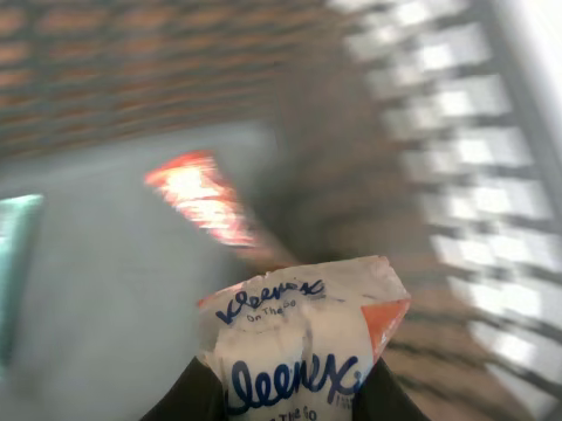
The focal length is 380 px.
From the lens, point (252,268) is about 0.372 meters away.
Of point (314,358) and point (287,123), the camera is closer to point (314,358).
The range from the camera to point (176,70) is 0.262 meters.
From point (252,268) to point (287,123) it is 0.152 meters.
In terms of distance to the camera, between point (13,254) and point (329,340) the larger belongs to point (13,254).
